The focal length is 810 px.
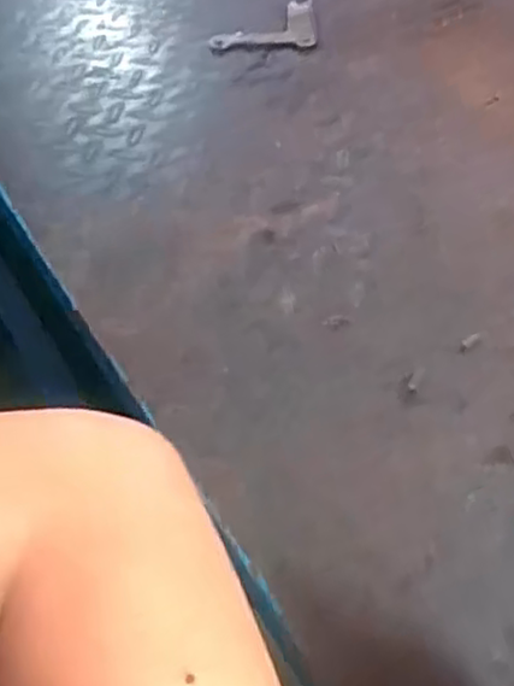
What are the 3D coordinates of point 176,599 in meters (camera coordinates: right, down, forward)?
(-0.024, 0.076, 0.253)

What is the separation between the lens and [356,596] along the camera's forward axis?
38.8 centimetres

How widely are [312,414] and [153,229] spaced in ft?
0.624

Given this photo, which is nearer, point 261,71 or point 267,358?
point 267,358

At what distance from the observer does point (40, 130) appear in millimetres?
668

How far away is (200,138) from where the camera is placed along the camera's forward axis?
0.649 meters

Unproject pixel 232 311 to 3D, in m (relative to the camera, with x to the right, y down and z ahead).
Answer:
(-0.015, -0.020, 0.516)

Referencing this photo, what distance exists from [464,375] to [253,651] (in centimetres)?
25.7

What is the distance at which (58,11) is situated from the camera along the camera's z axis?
2.638ft

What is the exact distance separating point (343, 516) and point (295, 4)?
21.92 inches

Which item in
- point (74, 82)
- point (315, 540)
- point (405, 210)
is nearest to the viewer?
point (315, 540)

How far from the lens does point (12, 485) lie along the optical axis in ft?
0.859

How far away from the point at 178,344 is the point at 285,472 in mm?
112

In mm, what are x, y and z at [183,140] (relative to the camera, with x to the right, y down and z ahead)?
(-60, -164, 647)

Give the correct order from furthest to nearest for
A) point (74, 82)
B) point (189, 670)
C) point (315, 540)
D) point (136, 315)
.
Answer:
point (74, 82)
point (136, 315)
point (315, 540)
point (189, 670)

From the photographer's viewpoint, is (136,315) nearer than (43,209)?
Yes

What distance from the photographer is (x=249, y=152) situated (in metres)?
0.626

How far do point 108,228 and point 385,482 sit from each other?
26.6 cm

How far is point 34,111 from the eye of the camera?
2.270ft

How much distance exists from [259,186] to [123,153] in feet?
0.395

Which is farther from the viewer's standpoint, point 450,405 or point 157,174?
point 157,174

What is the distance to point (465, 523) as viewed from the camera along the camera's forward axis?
0.411 metres

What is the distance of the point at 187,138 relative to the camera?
65.0 centimetres
